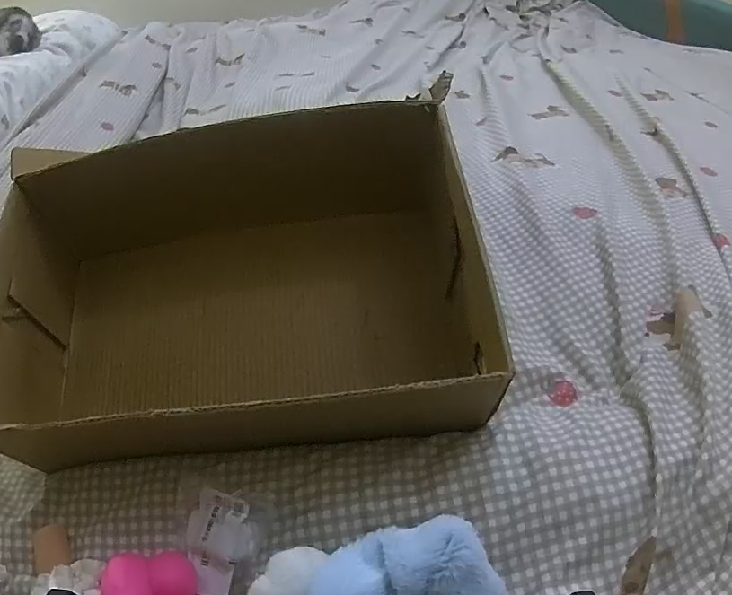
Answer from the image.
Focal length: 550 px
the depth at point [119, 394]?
Estimated at 34.3 centimetres.

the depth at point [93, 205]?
Estimated at 35.9 centimetres.

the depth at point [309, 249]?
Estimated at 39.8 centimetres.

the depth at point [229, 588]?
Estimated at 23.4 centimetres.

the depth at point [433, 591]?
Estimated at 17.4 centimetres.

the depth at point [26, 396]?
Estimated at 30.2 centimetres.

